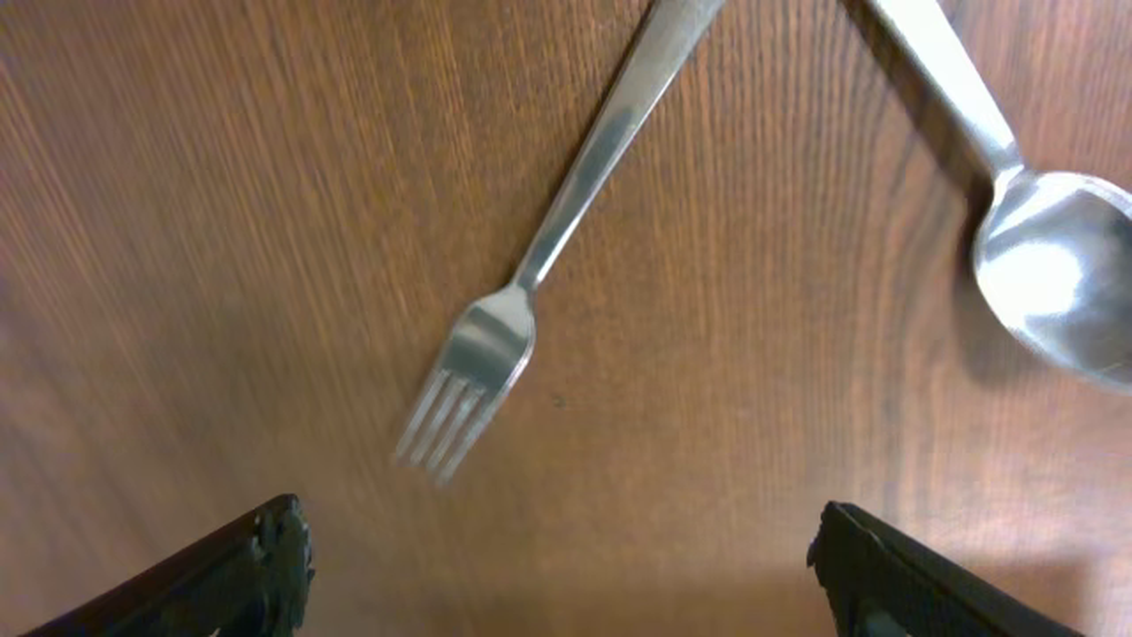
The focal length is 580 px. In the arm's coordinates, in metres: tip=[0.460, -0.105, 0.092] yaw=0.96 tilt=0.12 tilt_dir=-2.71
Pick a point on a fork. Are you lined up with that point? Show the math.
Fork: at (485, 353)
Going straight down, the gripper lands at: (594, 313)
Error right in the picture: about -0.037 m
Error up in the picture: about -0.015 m
Picture right, in the arm's axes = (cos(yaw), sin(yaw)) = (cos(0.96), sin(0.96)) = (0.574, 0.819)
Picture up, in the arm's axes = (-sin(yaw), cos(yaw)) = (-0.819, 0.574)
Move = error right * picture right + error up * picture up = -0.037 * (0.574, 0.819) + (-0.015) * (-0.819, 0.574) = (-0.009, -0.039) m
Goal = tip + move = (0.460, -0.105) + (-0.009, -0.039) = (0.451, -0.144) m
Distance to move = sqrt((-0.009)^2 + (-0.039)^2) = 0.040 m
Lined up (within 0.02 m)? 0.040 >= 0.02, so no
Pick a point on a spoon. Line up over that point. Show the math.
Spoon: at (1051, 255)
Going straight down, the gripper lands at: (594, 313)
Error right in the picture: about 0.130 m
Error up in the picture: about 0.025 m
Picture right, in the arm's axes = (cos(yaw), sin(yaw)) = (cos(0.96), sin(0.96)) = (0.574, 0.819)
Picture up, in the arm's axes = (-sin(yaw), cos(yaw)) = (-0.819, 0.574)
Move = error right * picture right + error up * picture up = 0.130 * (0.574, 0.819) + 0.025 * (-0.819, 0.574) = (0.054, 0.121) m
Goal = tip + move = (0.460, -0.105) + (0.054, 0.121) = (0.514, 0.016) m
Distance to move = sqrt(0.054^2 + 0.121^2) = 0.133 m
Lined up before the move (within 0.02 m)? 0.133 >= 0.02, so no
